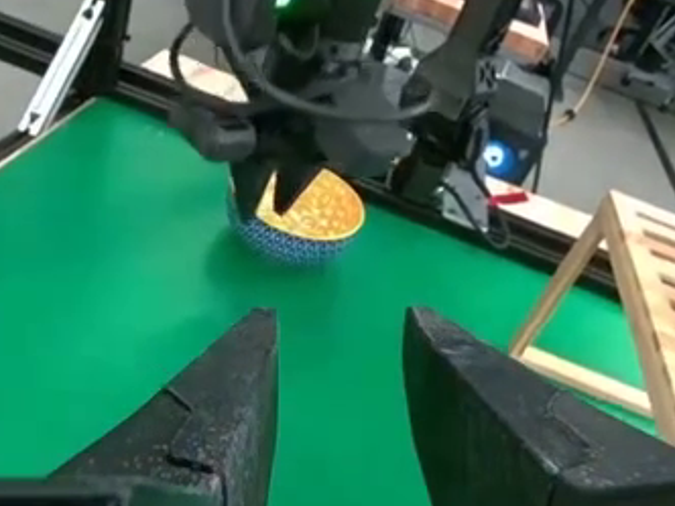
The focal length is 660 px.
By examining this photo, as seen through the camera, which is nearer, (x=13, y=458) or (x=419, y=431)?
(x=419, y=431)

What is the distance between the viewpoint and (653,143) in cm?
396.0

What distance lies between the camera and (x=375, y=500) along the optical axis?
42.1cm

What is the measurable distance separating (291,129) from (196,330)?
165 millimetres

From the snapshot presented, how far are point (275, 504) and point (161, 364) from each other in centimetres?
12.3

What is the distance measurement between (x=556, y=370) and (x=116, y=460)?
0.561 metres

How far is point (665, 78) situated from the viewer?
4.388 metres

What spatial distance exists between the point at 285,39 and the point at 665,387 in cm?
27.1

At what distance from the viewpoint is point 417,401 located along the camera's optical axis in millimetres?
99

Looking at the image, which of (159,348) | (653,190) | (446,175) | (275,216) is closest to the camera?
(159,348)

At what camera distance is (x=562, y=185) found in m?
3.003

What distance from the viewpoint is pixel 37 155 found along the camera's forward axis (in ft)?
1.923

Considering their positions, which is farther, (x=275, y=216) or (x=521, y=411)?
(x=275, y=216)

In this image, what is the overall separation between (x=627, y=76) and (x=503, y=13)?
4384 millimetres

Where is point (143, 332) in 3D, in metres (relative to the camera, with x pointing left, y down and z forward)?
(0.138, 0.056, 0.463)

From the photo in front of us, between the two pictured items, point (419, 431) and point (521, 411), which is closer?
point (521, 411)

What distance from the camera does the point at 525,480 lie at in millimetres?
67

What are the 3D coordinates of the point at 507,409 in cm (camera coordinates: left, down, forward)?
(-1.8, 1.7, 7.3)

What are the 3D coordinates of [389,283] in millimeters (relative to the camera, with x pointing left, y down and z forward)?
(-46, 27, 609)

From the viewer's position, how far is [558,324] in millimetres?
647

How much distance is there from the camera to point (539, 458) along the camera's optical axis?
0.210 feet

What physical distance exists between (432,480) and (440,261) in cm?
58.3

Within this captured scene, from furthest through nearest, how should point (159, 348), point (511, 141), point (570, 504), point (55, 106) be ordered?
point (511, 141) > point (55, 106) > point (159, 348) > point (570, 504)
